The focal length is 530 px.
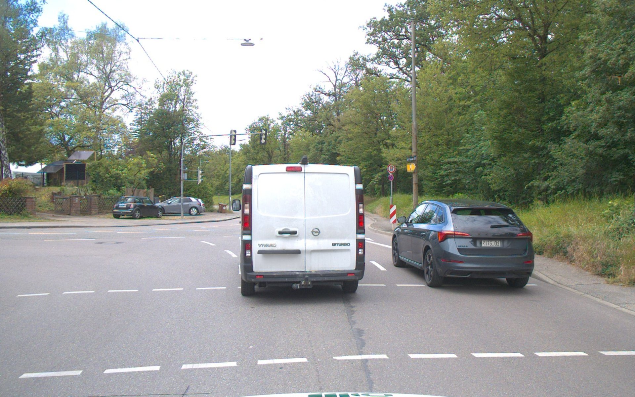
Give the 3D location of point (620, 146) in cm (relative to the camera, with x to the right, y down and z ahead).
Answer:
(951, -148, 1702)

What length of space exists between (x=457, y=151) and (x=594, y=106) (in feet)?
47.4

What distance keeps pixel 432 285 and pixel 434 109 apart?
75.5 feet

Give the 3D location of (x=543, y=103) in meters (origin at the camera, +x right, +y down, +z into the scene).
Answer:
(8.79, -3.46, 21.22)

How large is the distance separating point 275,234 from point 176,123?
50.7m

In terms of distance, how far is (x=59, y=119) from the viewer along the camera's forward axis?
42.8m

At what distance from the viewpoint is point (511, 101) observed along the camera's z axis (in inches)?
866

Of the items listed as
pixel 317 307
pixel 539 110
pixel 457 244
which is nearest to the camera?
pixel 317 307

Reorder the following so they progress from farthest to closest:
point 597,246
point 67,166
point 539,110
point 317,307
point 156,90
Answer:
point 156,90
point 67,166
point 539,110
point 597,246
point 317,307

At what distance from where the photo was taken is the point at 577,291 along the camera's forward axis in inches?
349

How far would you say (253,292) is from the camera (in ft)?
25.9

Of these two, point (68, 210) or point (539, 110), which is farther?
point (68, 210)

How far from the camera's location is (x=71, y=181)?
40.5m

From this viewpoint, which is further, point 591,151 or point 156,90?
point 156,90

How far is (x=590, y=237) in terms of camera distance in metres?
10.8

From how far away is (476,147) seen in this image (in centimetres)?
2842

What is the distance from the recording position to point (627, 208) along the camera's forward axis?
1118 cm

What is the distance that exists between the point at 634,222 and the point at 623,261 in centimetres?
152

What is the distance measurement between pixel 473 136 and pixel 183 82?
3393 centimetres

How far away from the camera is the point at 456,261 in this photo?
8436 millimetres

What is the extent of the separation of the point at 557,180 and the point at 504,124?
131 inches

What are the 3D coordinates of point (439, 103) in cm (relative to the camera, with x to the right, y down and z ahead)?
(698, -526, 3201)

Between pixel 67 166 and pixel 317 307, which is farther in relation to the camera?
pixel 67 166
